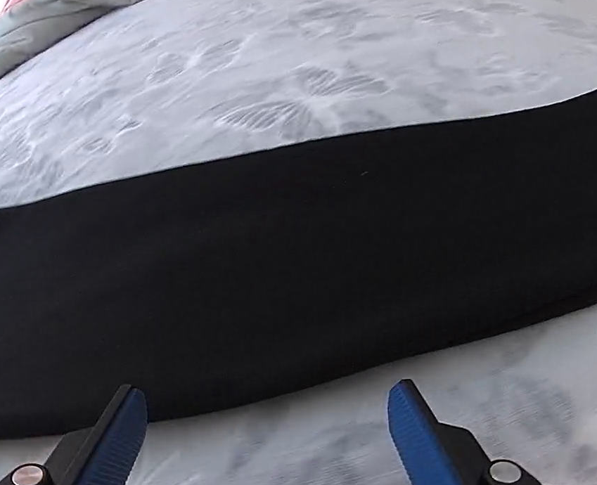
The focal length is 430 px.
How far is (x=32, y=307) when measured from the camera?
0.742 ft

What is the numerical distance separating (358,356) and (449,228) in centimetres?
7.8

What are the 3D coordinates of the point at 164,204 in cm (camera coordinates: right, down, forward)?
(-8.3, -2.5, 26.0)

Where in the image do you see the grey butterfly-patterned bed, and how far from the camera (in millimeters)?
[408, 27], 413 millimeters

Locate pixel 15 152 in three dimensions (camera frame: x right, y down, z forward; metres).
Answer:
(-0.340, -0.116, 0.438)

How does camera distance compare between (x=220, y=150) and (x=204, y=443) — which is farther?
(x=220, y=150)

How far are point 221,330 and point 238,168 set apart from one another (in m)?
0.115

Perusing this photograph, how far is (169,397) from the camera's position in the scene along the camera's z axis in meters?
0.175

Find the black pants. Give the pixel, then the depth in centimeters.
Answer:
[267, 266], 20.9 centimeters

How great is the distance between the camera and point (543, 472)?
0.409ft

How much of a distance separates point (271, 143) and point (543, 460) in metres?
0.253

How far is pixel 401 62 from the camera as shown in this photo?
354mm

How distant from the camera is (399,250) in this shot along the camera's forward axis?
0.200 m

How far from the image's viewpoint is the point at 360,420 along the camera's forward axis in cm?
15.7

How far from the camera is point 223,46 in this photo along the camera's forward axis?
47.9cm

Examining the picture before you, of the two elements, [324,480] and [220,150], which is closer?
[324,480]

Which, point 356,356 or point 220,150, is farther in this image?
point 220,150

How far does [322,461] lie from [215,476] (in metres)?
0.043

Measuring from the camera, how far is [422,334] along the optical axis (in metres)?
0.172
